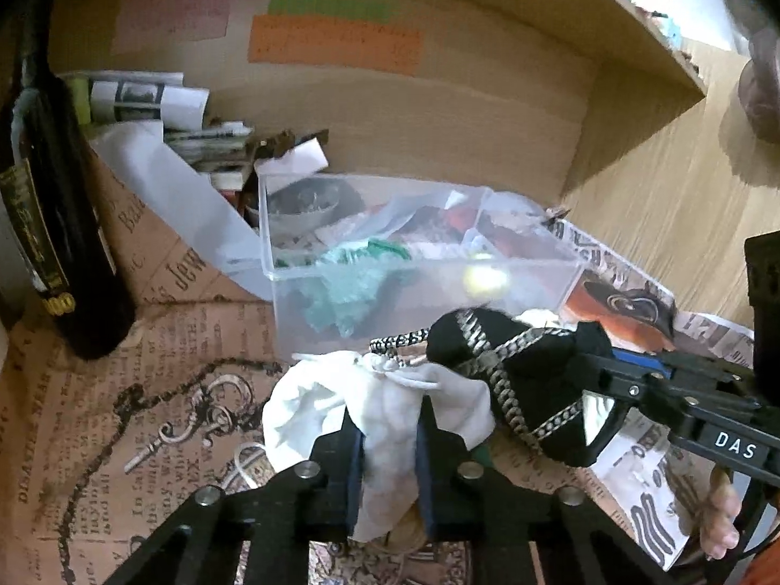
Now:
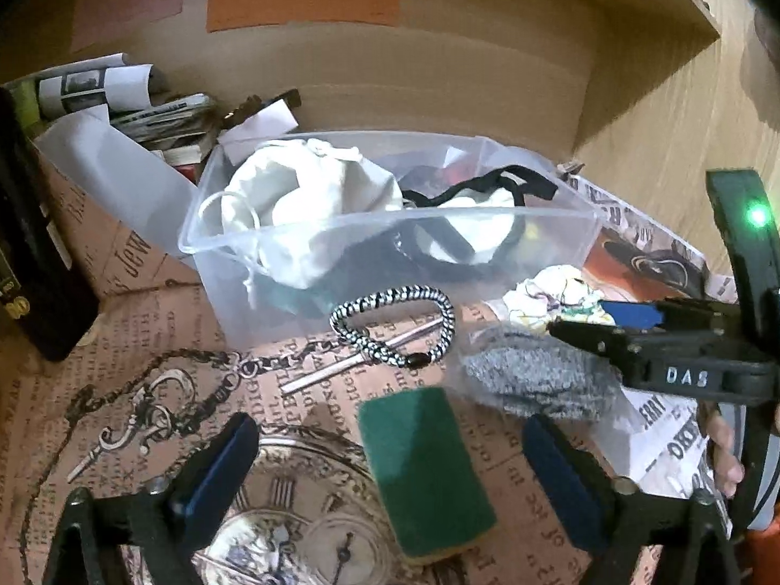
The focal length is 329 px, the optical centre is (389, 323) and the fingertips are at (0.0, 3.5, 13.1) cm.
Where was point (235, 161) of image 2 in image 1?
[272, 191]
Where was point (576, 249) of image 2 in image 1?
[559, 292]
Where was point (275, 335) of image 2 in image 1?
[320, 351]
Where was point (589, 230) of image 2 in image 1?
[573, 275]
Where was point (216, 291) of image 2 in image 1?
[284, 312]
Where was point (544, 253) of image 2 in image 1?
[532, 294]
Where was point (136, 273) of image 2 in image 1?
[186, 287]
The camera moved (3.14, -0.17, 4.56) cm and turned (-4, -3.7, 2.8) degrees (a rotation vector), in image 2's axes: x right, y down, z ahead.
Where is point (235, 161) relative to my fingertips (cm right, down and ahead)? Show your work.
In image 1: (272, 191)
Lens distortion: too large to triangulate
Depth: about 23.0 cm
Right of the camera: about -12.9 cm
Down from the camera: about -13.6 cm
From the fingertips = (right, down, depth) - fingertips = (-12.9, -13.6, 23.0) - (0.0, 3.5, 13.1) = (-12.9, -17.1, 9.9) cm
Is that point where the fingertips would close? no
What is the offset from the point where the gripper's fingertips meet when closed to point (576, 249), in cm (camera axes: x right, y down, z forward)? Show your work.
In image 1: (559, 292)
Lens distortion: too large to triangulate
Depth: about 20.6 cm
Right of the camera: about 13.5 cm
Down from the camera: about -5.3 cm
From the fingertips = (right, down, depth) - fingertips = (13.5, -5.3, 20.6) - (0.0, 3.5, 13.1) = (13.5, -8.8, 7.5) cm
Is that point where the fingertips would close? no
